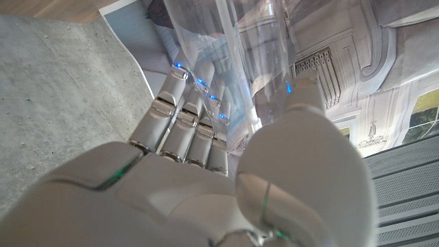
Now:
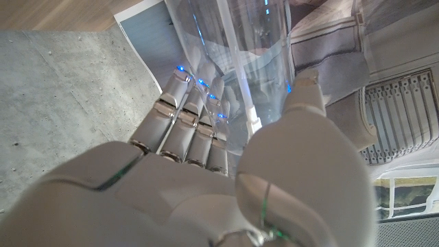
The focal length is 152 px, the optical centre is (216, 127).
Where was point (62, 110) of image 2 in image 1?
[59, 81]
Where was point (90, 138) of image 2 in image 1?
[83, 106]
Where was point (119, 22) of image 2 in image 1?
[103, 15]
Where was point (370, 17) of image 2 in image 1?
[292, 13]
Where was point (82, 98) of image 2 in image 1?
[74, 75]
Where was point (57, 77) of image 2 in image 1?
[54, 56]
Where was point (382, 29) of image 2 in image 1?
[300, 21]
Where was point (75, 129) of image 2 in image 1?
[71, 97]
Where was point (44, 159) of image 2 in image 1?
[49, 114]
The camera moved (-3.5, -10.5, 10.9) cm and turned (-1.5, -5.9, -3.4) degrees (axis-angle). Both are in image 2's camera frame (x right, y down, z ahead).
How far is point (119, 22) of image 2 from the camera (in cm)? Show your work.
In image 1: (103, 15)
Lens distortion: small, but non-square pixels can throw off triangulation
Depth by eye ≈ 38.2 cm
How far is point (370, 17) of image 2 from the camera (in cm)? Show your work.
In image 1: (292, 13)
Lens distortion: small, but non-square pixels can throw off triangulation
Depth by eye ≈ 34.4 cm
